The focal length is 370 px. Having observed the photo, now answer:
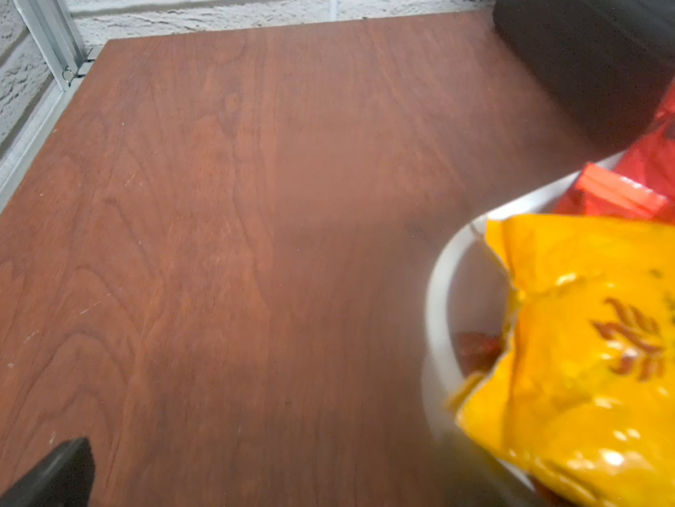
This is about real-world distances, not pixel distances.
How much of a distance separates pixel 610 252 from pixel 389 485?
0.107 meters

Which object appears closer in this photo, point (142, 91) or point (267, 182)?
point (267, 182)

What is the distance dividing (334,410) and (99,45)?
0.447 m

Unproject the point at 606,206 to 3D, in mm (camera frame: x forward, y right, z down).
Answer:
(126, 77, -14)

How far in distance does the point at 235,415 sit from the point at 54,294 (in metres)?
0.132

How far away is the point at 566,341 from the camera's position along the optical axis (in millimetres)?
92

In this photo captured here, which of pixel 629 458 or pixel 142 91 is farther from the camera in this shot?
pixel 142 91

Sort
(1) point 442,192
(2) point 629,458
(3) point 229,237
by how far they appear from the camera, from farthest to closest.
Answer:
1. (1) point 442,192
2. (3) point 229,237
3. (2) point 629,458

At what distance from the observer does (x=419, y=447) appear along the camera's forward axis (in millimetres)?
160

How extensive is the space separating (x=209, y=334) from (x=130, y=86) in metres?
0.261

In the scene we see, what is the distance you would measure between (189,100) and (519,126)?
0.253 meters

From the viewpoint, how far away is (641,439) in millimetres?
82

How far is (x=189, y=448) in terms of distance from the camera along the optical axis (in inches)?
6.01

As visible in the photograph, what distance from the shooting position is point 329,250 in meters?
0.214

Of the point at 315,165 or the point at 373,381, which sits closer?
the point at 373,381

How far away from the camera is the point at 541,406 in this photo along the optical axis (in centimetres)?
8.6

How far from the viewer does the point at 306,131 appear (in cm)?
27.4

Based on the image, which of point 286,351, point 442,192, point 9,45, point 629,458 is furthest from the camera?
point 9,45

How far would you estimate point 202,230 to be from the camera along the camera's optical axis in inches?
8.64

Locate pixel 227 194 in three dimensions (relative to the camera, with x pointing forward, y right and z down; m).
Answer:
(0.237, -0.074, -0.037)

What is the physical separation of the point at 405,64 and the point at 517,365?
291mm

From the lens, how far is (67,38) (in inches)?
13.07

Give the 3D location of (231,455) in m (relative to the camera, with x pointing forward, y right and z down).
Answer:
(0.153, -0.045, 0.078)
